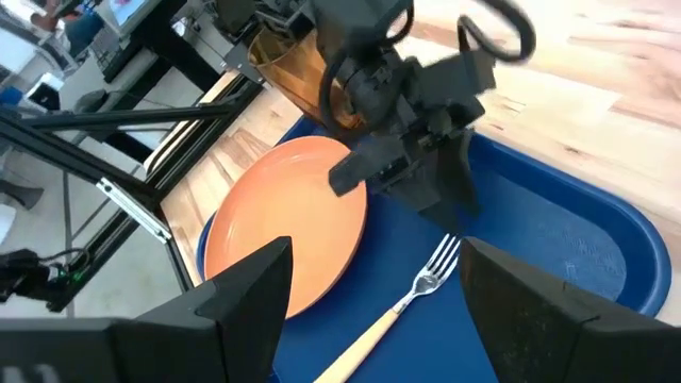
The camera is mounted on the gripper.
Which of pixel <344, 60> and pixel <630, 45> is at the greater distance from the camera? My answer is pixel <630, 45>.
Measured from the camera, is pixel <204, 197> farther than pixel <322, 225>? yes
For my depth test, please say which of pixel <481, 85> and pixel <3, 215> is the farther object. Pixel <3, 215> sits farther back.
